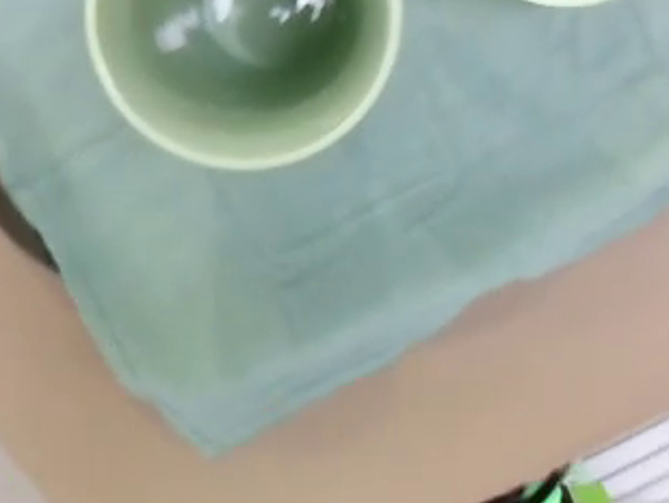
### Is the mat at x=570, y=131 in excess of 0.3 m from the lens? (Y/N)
Y

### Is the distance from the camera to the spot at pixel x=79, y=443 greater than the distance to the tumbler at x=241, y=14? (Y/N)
Y

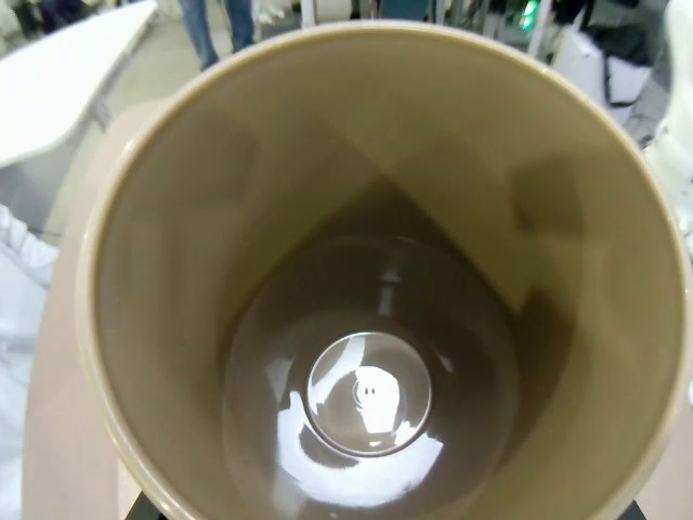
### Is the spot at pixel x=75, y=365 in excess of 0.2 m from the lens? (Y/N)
Y

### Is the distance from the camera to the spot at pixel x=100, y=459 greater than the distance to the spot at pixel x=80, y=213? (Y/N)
N

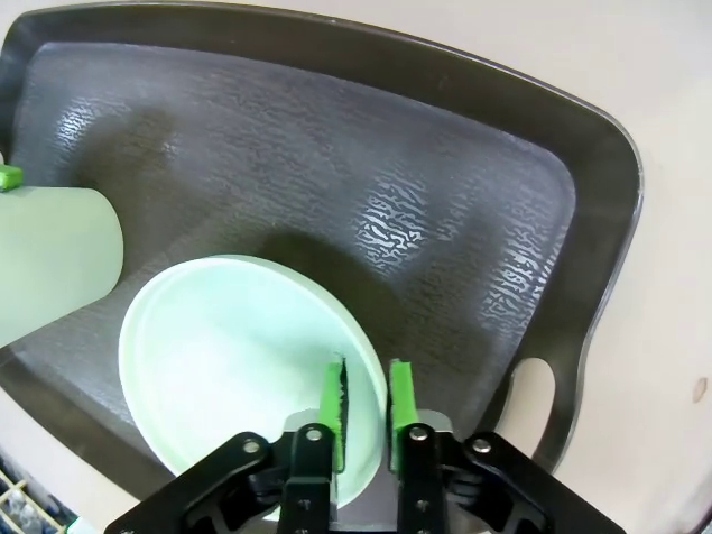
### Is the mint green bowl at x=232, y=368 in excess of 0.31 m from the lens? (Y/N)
N

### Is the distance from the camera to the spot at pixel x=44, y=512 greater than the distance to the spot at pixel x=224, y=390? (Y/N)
Y

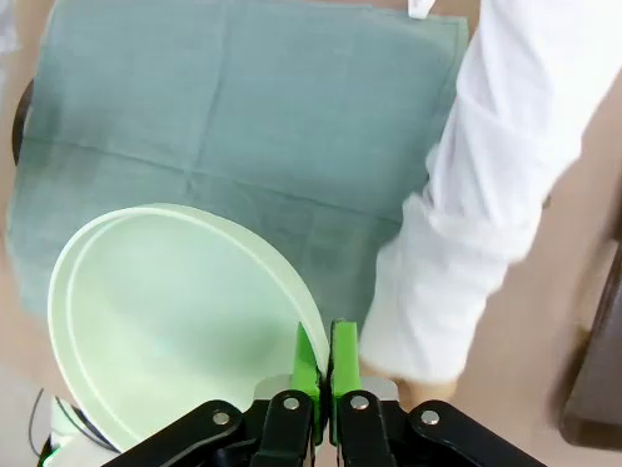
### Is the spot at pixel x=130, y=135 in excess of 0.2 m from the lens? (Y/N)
Y

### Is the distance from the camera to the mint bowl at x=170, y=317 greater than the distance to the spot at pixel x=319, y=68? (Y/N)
N

